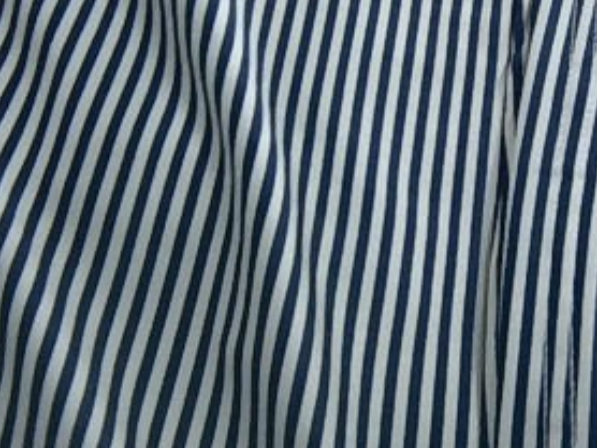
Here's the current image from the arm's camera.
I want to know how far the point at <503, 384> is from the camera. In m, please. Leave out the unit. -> 0.241
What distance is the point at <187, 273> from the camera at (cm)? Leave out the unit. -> 25.8
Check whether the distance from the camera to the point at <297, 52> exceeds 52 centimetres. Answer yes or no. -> No
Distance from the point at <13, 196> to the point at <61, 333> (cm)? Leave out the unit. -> 3.9
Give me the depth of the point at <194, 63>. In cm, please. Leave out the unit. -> 27.3
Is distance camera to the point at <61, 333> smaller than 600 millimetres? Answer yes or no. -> Yes
